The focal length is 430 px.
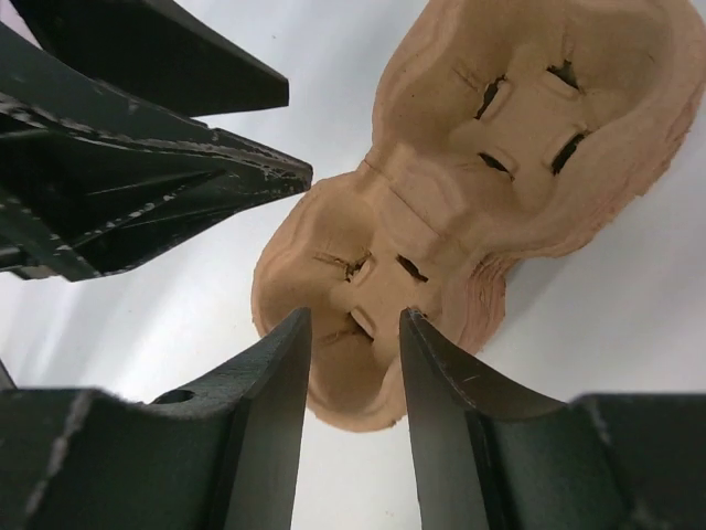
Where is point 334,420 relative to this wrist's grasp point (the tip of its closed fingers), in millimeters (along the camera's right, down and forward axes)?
(-10, 54, 51)

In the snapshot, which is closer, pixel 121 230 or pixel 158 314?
pixel 121 230

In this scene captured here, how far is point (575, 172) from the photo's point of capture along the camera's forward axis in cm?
14.0

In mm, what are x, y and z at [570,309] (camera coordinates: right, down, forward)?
(121, 24, 244)

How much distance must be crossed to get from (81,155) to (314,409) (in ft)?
0.48

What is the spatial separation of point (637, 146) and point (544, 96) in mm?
60

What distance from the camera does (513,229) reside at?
5.99 inches

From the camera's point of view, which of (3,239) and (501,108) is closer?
(3,239)

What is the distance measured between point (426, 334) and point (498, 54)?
132 millimetres

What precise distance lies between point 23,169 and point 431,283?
0.16 meters

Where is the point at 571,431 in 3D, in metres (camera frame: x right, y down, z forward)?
(0.018, 0.014, 0.037)

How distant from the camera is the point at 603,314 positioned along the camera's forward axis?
237 mm

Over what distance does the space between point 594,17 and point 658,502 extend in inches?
6.41

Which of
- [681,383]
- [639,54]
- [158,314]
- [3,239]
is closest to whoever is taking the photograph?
[3,239]

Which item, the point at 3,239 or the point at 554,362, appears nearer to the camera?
the point at 3,239

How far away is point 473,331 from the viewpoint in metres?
0.17

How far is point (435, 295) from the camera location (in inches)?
8.05

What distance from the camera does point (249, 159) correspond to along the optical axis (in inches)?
5.17

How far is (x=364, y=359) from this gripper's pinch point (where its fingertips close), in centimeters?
8.3

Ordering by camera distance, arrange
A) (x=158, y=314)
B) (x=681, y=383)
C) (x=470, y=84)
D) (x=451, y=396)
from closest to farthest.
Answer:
(x=451, y=396), (x=470, y=84), (x=681, y=383), (x=158, y=314)

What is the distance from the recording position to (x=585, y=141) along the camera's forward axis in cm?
14.1

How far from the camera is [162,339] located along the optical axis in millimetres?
408

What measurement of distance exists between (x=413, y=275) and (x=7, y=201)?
6.24 inches

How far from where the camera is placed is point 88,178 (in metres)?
0.12

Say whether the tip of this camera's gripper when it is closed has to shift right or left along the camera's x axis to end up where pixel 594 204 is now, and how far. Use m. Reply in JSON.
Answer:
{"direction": "right", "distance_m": 0.077}

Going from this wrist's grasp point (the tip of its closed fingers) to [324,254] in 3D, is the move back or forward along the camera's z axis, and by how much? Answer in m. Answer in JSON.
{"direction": "forward", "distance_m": 0.069}

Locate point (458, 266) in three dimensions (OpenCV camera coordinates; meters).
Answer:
(0.039, -0.001, 0.169)
